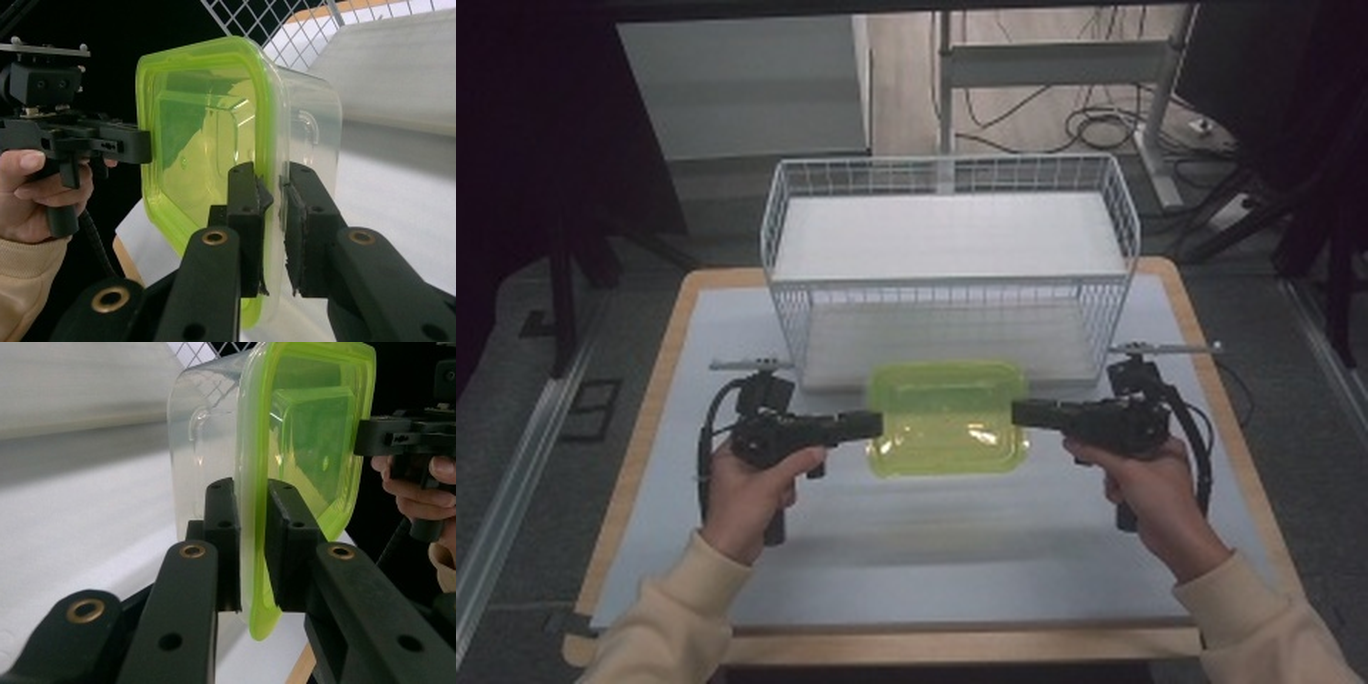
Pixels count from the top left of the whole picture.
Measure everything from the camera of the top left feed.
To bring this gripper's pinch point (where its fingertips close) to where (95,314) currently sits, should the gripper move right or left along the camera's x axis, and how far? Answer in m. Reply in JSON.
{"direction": "left", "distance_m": 0.036}

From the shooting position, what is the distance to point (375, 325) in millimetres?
49

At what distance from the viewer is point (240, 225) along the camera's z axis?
75 millimetres

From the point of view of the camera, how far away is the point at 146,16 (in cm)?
99.4

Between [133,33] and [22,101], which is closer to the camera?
[22,101]

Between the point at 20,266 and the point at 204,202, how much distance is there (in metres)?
0.245

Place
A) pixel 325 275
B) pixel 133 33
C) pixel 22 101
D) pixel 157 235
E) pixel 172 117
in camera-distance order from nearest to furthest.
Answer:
pixel 325 275 → pixel 172 117 → pixel 22 101 → pixel 157 235 → pixel 133 33

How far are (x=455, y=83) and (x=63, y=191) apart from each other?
363 mm

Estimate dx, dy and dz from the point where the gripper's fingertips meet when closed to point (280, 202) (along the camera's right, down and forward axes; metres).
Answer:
(0.002, 0.004, -0.013)

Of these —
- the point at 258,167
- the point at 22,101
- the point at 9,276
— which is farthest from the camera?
the point at 9,276

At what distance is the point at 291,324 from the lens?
10.02 inches

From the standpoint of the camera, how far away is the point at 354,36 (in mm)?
404

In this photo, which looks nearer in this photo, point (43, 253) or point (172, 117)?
point (172, 117)

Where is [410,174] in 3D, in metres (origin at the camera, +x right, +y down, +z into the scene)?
(0.157, 0.003, 0.258)

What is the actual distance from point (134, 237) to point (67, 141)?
0.302 metres

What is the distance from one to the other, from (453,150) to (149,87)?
246mm

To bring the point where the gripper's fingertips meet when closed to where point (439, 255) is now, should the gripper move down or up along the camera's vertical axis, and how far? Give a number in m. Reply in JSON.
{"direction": "down", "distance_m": 0.054}

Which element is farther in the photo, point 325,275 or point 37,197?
point 37,197

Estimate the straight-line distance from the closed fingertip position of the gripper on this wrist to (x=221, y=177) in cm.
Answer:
7.5

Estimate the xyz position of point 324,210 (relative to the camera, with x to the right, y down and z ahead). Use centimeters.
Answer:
(2.3, 0.9, 7.4)

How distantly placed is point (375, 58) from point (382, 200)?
18.5 cm

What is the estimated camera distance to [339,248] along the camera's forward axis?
66mm

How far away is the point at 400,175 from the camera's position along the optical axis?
10.35 inches

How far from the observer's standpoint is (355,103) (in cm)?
33.7

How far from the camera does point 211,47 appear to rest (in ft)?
0.460

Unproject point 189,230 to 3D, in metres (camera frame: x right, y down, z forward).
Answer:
(-0.026, 0.040, 0.211)

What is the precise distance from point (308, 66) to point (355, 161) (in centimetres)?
19.7
